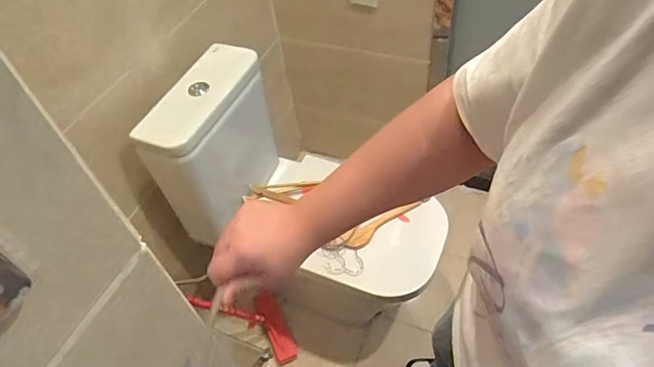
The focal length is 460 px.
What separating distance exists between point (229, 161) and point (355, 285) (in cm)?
58.1

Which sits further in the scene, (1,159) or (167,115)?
(167,115)

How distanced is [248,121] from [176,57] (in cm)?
27.2

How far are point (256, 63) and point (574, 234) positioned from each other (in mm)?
1063

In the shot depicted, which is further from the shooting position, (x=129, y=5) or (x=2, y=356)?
(x=129, y=5)

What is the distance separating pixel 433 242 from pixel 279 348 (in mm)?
669

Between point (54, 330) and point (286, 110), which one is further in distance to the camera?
point (286, 110)

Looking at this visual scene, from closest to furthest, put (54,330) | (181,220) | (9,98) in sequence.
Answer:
(9,98) → (54,330) → (181,220)

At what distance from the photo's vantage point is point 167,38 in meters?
1.204

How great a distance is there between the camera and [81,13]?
36.19 inches

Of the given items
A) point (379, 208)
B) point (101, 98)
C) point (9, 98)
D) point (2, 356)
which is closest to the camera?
point (9, 98)

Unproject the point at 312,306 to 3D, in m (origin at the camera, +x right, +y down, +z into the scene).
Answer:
(-0.049, 0.414, 1.545)

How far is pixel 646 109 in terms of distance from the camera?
22.3 centimetres

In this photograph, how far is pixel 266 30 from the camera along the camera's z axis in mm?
1560

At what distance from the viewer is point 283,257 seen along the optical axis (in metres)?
0.489

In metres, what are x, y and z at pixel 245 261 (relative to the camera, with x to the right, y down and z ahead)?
(-0.083, 0.080, 0.472)

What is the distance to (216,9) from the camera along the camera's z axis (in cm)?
134.0

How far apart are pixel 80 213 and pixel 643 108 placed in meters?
0.319

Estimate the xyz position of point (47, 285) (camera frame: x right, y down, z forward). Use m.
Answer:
(-0.168, 0.061, 0.276)

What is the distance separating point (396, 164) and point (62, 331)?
319 millimetres

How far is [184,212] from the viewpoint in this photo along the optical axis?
1.220 metres

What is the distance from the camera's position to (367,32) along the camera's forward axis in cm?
148.7

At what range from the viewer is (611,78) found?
0.237 meters
